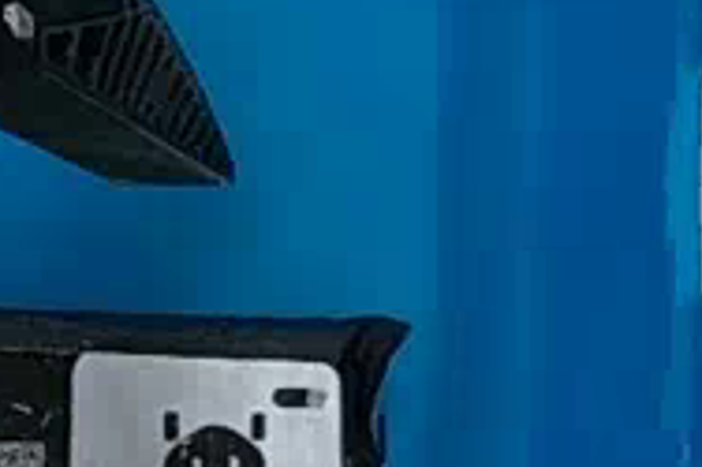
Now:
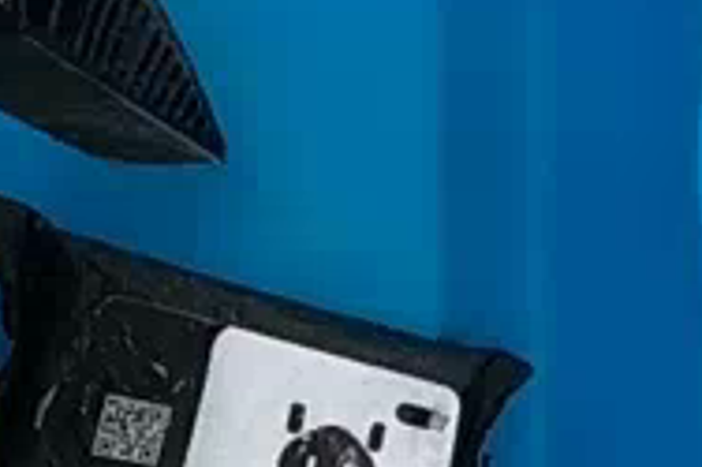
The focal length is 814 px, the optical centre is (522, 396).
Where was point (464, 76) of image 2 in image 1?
[462, 101]
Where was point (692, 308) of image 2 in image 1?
[659, 306]
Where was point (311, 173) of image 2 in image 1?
[322, 176]
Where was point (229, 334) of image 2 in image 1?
moved
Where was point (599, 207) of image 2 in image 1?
[578, 219]
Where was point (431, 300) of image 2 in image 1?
[424, 297]
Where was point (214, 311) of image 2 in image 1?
moved
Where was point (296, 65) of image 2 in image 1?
[314, 81]
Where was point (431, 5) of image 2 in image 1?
[434, 37]
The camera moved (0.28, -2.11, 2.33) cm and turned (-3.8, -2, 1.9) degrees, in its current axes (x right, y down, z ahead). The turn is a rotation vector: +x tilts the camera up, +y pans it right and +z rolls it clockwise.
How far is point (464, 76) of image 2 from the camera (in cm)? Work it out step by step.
Same point in image 1: (462, 101)
Lens distortion: small
With the camera's turn undone = (462, 101) rotated by (3.8, 2, -1.9) degrees = (478, 41)
Shift in y = 41 - 76 = -35 px
Pixels from centre = 41 - 396 = -355 px
Depth = (focal length * move down - pixels from centre * move ahead) / shift = (814 * (-2.11) - (-355) * 2.33) / (-35) = (-1717.54 - (-827.15)) / (-35) = -890.39 / (-35) = 25.4 cm
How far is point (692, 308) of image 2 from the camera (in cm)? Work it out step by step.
Same point in image 1: (659, 306)
Lens distortion: small
With the camera's turn undone = (659, 306) rotated by (3.8, 2, -1.9) degrees = (686, 245)
Shift in y = 245 - 308 = -63 px
Pixels from centre = 245 - 396 = -151 px
Depth = (focal length * move down - pixels from centre * move ahead) / shift = (814 * (-2.11) - (-151) * 2.33) / (-63) = (-1717.54 - (-351.83)) / (-63) = -1365.71 / (-63) = 21.7 cm
